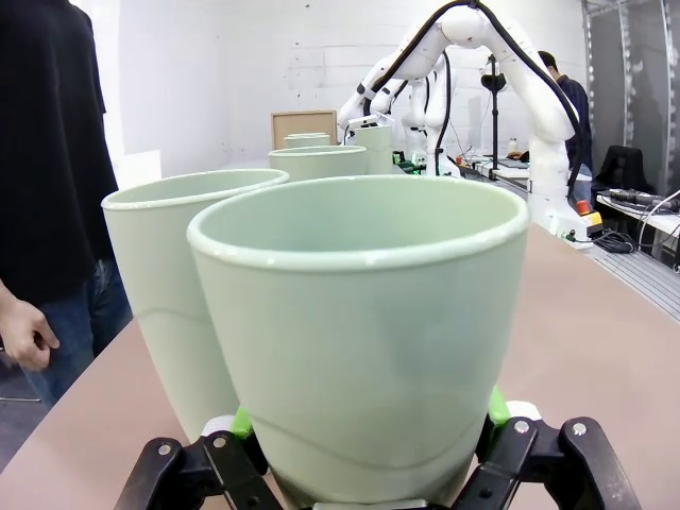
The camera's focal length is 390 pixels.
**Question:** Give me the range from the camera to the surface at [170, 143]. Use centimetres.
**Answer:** 219.6cm.

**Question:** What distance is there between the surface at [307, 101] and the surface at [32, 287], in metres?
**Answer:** 3.357m.

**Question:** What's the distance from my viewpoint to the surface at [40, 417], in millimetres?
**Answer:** 1322mm.

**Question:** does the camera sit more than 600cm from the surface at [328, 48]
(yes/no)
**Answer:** No.

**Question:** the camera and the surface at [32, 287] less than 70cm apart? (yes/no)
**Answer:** Yes.

